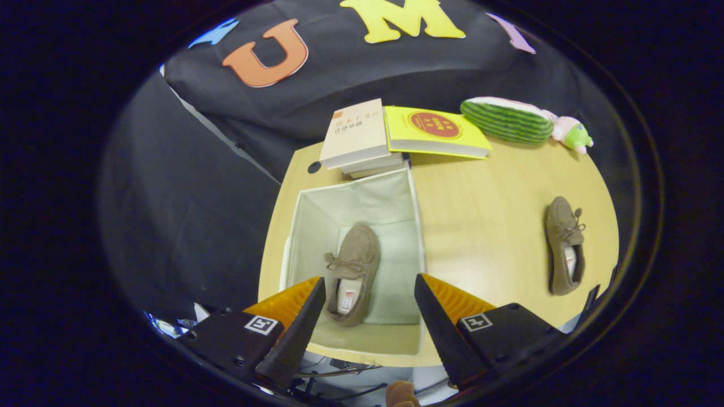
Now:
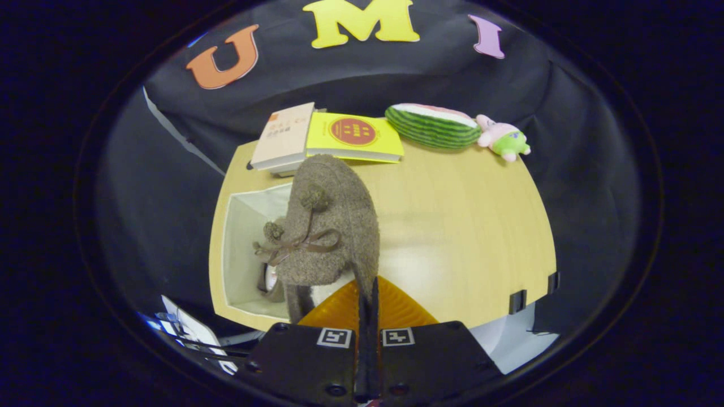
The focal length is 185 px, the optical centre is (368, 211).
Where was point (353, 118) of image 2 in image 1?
[428, 112]
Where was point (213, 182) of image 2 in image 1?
[267, 190]
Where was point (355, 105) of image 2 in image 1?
[422, 102]
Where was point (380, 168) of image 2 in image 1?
[468, 165]
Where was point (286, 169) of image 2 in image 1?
[360, 168]
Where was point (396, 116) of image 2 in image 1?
[476, 109]
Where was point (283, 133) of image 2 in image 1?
[355, 127]
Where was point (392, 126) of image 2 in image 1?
[471, 121]
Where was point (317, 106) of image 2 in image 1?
[383, 102]
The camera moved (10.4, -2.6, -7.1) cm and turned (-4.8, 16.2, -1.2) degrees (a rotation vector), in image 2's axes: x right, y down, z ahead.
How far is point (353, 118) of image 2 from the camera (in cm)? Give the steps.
Same point in image 1: (428, 112)
Lens distortion: too large to triangulate
Depth by eye ≈ 52.7 cm
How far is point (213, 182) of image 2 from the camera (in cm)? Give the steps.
Same point in image 1: (267, 190)
Lens distortion: too large to triangulate
Depth by eye ≈ 71.7 cm
